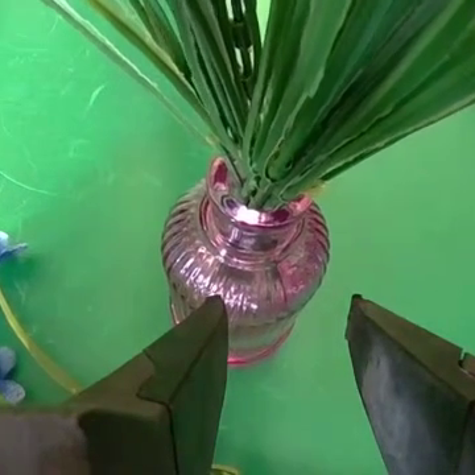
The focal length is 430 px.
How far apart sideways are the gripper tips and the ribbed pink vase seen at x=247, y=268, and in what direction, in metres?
Around 0.012 m to the left.
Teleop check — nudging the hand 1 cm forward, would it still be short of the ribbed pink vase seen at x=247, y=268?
yep
